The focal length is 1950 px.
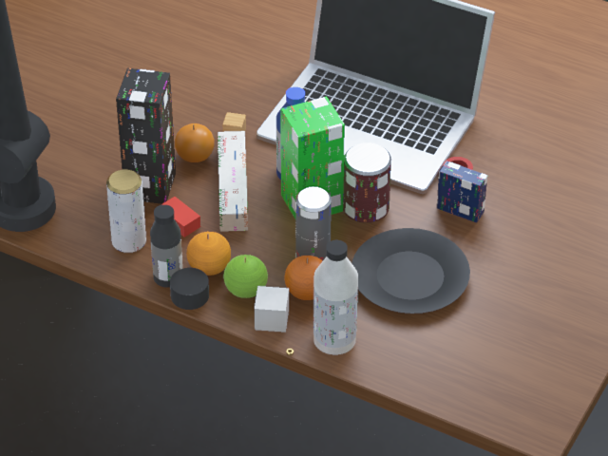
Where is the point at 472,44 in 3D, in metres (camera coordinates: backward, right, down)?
(-3.171, 0.274, -0.299)

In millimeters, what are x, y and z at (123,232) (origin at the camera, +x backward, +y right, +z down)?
(-2977, -277, 7)

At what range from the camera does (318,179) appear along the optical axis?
3.008 m

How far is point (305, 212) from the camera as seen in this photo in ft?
9.506

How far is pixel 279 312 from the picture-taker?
9.407ft

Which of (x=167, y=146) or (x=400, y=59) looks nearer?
(x=167, y=146)

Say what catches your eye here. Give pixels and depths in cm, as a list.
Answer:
- bottle [165,245]: 289.8 cm
- can [126,211]: 294.5 cm

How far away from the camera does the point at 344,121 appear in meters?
3.214

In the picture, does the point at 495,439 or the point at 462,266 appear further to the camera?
the point at 462,266

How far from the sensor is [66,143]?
10.470ft

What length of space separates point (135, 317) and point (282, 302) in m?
1.325

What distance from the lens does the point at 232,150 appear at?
3125 mm

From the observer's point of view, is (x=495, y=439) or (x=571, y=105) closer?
(x=495, y=439)

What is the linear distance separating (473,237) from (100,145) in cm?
63.4

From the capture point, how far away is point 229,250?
9.706ft

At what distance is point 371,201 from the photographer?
3025mm

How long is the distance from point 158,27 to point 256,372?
92.7 centimetres

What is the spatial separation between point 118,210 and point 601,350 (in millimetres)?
753
